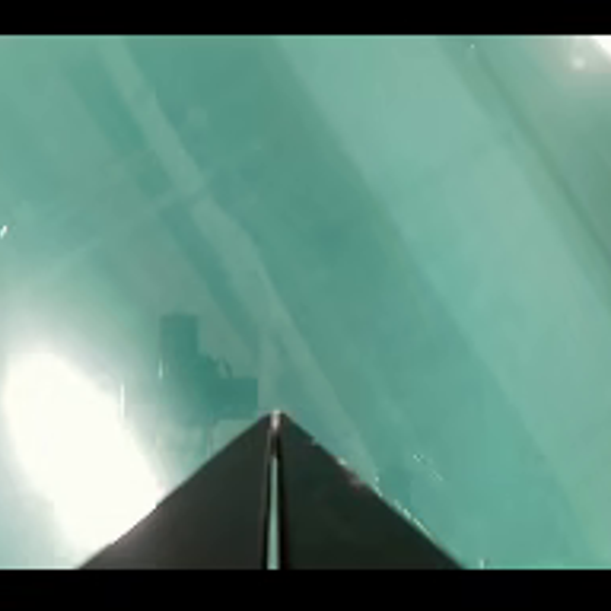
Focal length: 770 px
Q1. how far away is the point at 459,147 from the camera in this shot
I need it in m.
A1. 0.450 m

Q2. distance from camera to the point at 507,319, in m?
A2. 0.449 m

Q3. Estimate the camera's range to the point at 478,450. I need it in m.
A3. 0.444 m

